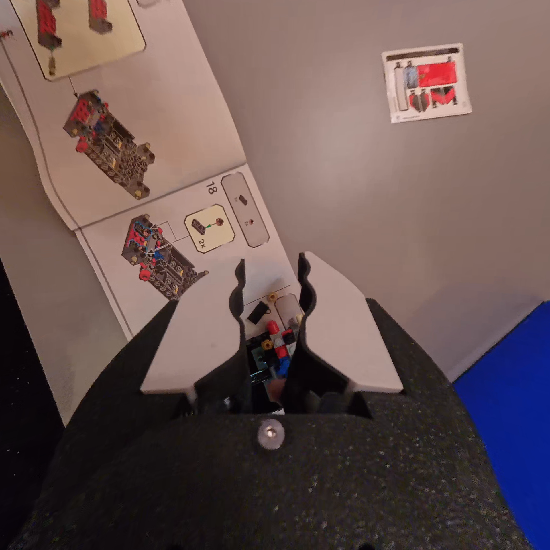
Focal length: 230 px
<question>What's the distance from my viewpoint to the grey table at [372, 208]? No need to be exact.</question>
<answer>0.18m, roughly.</answer>
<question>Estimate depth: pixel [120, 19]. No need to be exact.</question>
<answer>It's 0.16m away.</answer>
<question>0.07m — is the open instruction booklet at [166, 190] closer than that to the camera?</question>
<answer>no</answer>
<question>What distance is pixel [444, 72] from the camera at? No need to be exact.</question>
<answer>Around 0.18m.</answer>
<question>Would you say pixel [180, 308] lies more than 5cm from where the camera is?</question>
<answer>yes</answer>
